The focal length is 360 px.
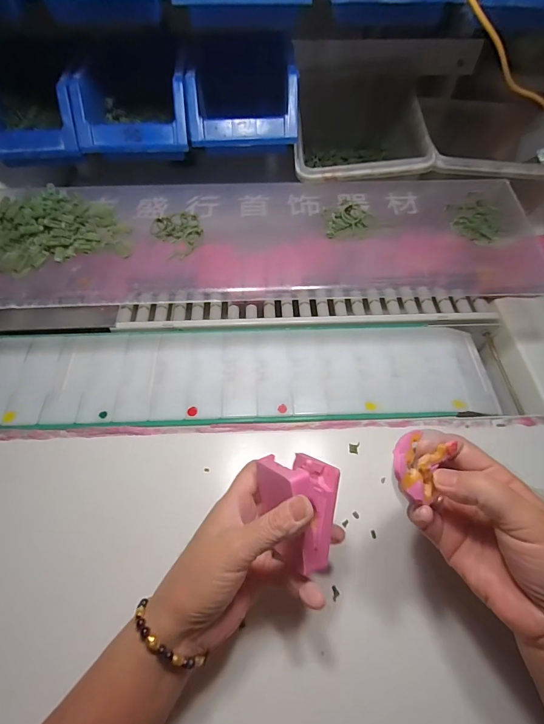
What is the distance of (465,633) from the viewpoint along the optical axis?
0.951 feet

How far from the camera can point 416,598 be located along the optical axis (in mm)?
304

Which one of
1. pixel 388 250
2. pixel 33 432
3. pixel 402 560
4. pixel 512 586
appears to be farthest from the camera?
pixel 388 250

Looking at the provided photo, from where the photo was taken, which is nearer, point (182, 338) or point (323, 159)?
point (182, 338)

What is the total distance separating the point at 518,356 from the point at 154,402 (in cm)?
43.6

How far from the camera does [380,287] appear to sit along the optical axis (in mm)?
481

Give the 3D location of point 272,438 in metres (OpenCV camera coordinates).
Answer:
(0.001, 0.081, 0.382)

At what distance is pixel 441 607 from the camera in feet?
0.984

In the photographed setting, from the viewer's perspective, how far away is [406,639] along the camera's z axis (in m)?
0.291

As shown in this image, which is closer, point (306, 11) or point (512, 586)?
point (512, 586)

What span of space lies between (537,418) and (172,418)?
39.6 centimetres

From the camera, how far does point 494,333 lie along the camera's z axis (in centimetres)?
47.5

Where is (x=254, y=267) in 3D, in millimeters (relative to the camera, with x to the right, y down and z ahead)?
(-24, -124, 471)

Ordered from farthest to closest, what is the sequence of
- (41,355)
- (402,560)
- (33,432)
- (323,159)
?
(323,159) → (41,355) → (33,432) → (402,560)

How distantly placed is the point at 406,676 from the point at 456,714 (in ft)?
0.127

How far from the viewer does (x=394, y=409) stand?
1.273 feet

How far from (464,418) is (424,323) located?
0.129m

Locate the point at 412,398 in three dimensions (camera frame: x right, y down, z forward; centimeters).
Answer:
(15.4, 4.0, 39.2)

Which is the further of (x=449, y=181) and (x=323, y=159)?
(x=323, y=159)

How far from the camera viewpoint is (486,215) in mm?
395

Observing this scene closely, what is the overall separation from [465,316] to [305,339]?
212 mm

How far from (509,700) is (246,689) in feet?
0.645

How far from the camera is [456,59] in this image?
1.616ft
